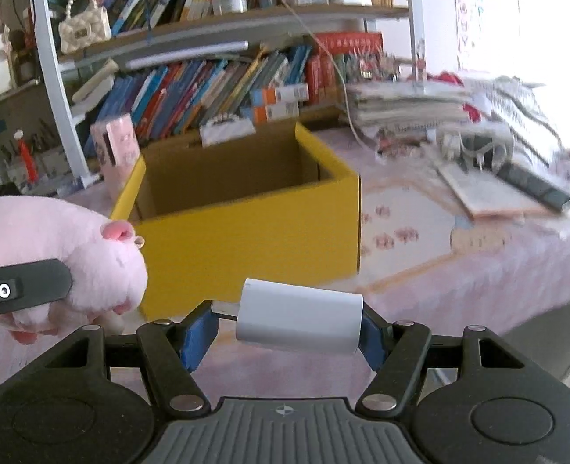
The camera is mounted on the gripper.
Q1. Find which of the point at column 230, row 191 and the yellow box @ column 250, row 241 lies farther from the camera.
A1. The point at column 230, row 191 is farther.

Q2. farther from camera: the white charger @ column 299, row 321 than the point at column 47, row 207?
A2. no

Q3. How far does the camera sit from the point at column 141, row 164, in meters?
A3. Looks like 0.423 m.

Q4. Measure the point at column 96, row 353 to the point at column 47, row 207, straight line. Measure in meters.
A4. That's roughly 0.099 m.

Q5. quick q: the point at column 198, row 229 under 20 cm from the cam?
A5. no

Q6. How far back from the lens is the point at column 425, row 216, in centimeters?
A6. The camera is 43.7 cm from the point at column 425, row 216.

